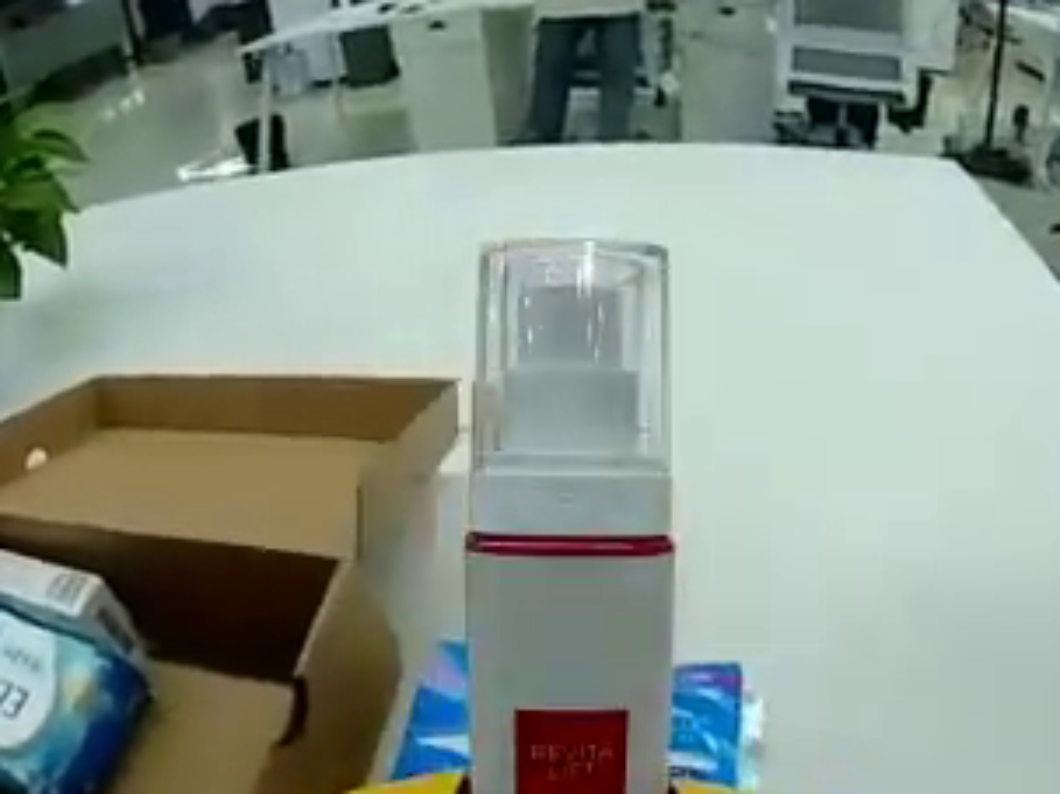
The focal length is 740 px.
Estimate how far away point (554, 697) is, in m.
0.092
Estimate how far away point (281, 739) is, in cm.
25.1
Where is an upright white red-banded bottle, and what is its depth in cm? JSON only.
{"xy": [568, 634], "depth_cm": 9.2}
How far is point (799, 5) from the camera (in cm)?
205.3
